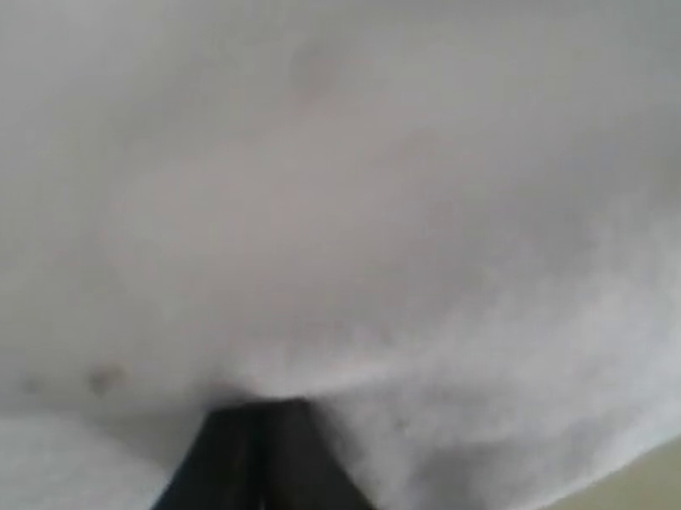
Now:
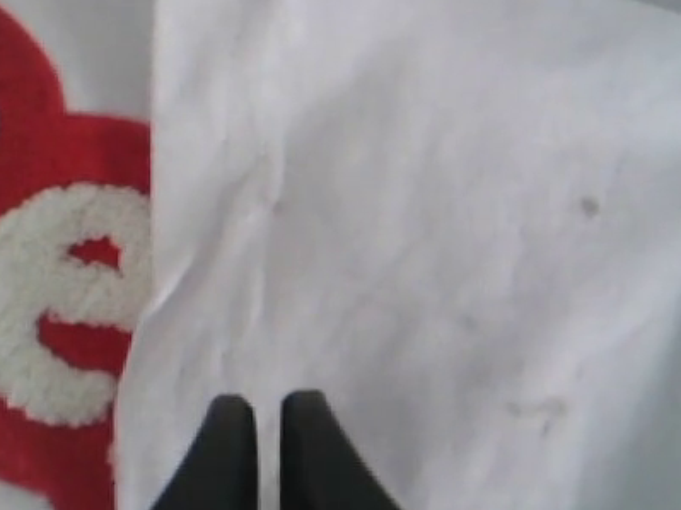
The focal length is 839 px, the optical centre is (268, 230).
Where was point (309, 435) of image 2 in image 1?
on the gripper
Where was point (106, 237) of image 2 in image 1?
out of view
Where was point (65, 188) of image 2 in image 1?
out of view
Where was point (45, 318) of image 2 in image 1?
out of view
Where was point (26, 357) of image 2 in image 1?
out of view
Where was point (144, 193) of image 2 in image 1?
out of view
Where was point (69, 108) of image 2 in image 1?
out of view
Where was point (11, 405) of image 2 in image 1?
out of view
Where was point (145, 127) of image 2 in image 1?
out of view
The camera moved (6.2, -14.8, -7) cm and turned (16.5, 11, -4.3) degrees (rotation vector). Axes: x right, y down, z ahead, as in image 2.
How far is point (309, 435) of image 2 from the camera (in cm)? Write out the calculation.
Match in image 1: it moves with the camera, so can't triangulate
Depth by eye: about 10.1 cm
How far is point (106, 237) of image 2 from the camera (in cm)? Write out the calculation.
Match in image 1: out of view, so can't triangulate
Depth by eye: about 14.6 cm
